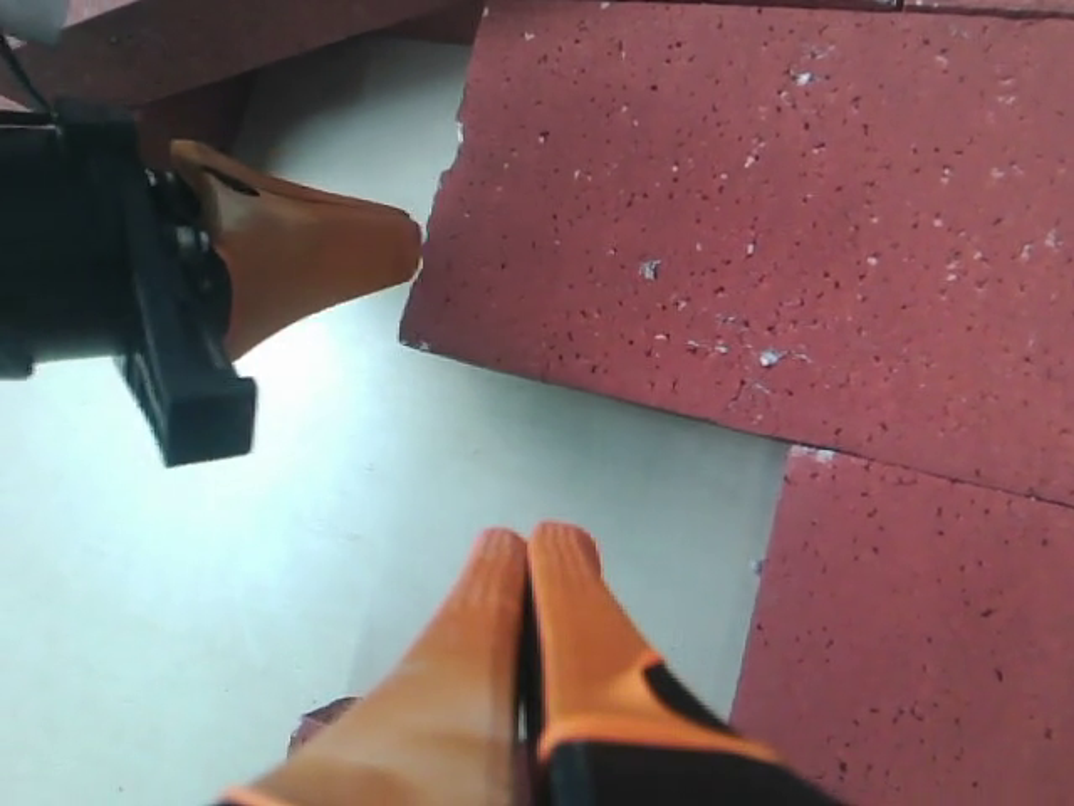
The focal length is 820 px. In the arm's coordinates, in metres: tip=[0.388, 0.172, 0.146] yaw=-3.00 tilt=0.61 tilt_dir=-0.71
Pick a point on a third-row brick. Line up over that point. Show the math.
Third-row brick: at (915, 647)
Spot straight below the gripper: (731, 513)
Error right in the image ≈ 0.052 m
Error up in the image ≈ -0.026 m
Image right, in the arm's axes = (cos(yaw), sin(yaw)) = (cos(-3.00), sin(-3.00)) = (-0.990, -0.141)
Image up, in the arm's axes = (-sin(yaw), cos(yaw)) = (0.141, -0.990)
Move = error right × image right + error up × image up = 0.052 × (-0.990, -0.141) + (-0.026) × (0.141, -0.990) = (-0.055, 0.018) m
Goal = tip + move = (0.388, 0.172) + (-0.055, 0.018) = (0.333, 0.190) m
Distance to move = √((-0.055)² + 0.018²) = 0.058 m
Lined up before moving (within 0.02 m)? 0.058 ≥ 0.02, so no
